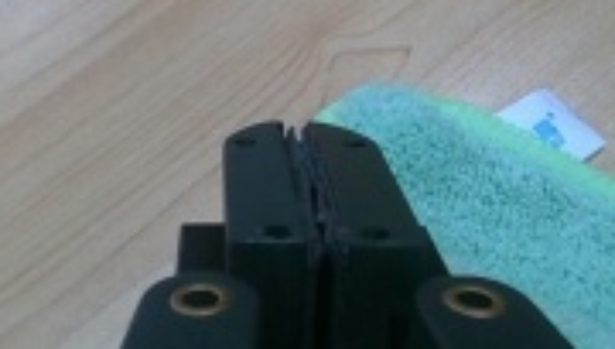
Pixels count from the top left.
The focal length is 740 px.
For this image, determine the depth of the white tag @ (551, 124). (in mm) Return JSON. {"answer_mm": 183}
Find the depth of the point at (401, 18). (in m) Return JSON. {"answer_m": 0.197}
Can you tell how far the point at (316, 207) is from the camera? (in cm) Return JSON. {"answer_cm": 10.3}
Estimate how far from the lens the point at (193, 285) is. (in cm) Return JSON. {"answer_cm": 8.2}
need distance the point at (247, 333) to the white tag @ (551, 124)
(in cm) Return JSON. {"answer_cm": 13.0}
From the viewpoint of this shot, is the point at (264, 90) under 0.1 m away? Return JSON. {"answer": false}
